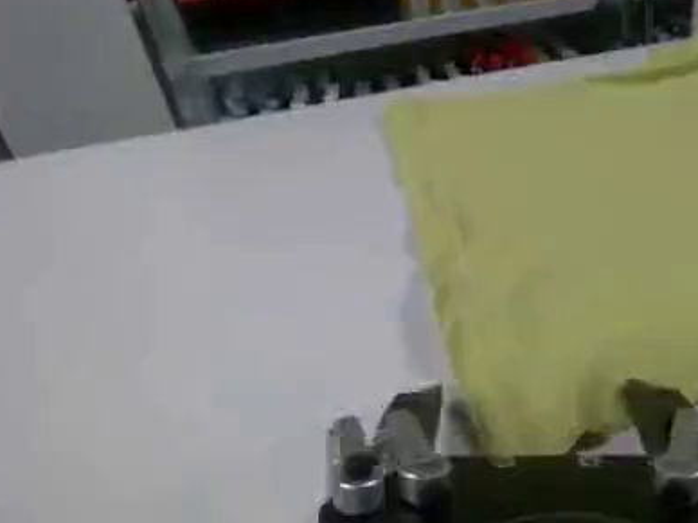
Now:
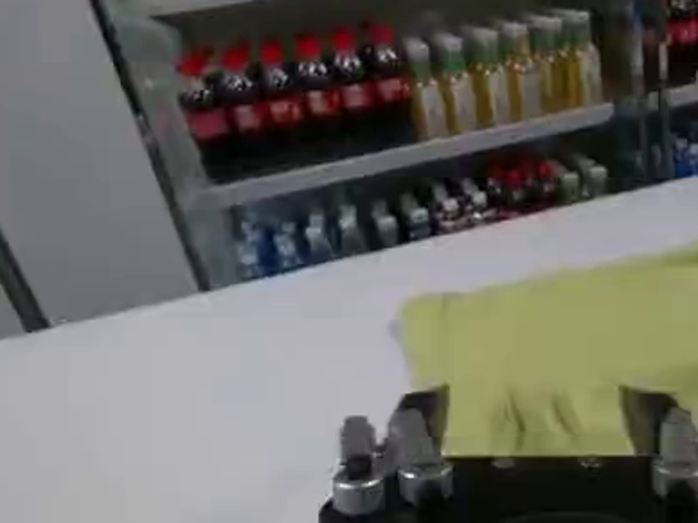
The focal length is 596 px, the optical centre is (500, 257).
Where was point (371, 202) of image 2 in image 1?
[354, 81]
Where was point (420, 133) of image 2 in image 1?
[404, 11]
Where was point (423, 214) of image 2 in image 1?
hidden
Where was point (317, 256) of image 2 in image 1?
hidden
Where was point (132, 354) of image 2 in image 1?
[138, 170]
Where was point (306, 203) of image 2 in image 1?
[290, 80]
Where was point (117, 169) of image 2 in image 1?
[97, 39]
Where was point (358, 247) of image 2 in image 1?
hidden
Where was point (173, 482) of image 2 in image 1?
[186, 249]
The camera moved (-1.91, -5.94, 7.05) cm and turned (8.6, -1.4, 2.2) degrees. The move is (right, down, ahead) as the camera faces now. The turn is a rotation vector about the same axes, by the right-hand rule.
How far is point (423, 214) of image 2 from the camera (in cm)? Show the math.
In image 1: hidden, so can't triangulate
Depth ≈ 130.7 cm
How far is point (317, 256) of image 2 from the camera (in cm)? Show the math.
In image 1: hidden, so can't triangulate
Depth ≈ 125.5 cm
